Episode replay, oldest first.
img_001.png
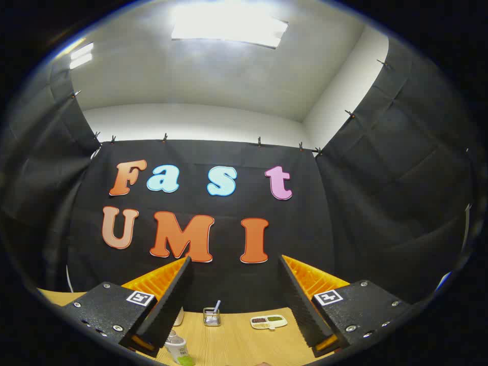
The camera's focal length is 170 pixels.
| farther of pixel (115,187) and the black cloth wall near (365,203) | pixel (115,187) |
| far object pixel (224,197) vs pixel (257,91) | pixel (257,91) |
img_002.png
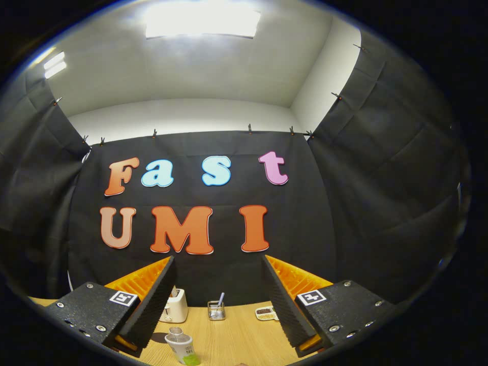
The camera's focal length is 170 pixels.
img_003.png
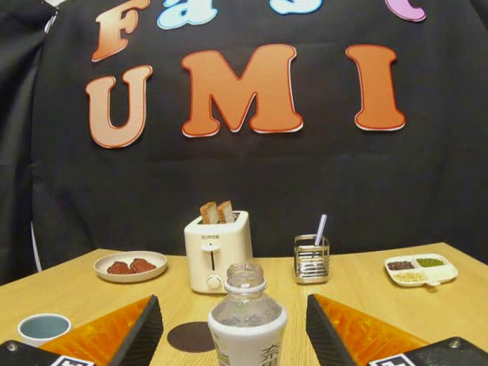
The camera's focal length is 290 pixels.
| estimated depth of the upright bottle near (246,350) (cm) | 18.1 |
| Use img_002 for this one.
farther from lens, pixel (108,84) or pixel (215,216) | pixel (108,84) |
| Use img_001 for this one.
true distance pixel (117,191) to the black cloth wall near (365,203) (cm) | 166.1 |
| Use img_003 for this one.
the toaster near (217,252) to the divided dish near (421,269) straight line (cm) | 44.3 |
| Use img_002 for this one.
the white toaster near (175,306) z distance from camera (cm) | 43.5 |
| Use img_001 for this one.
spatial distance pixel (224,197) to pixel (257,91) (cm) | 211.1 |
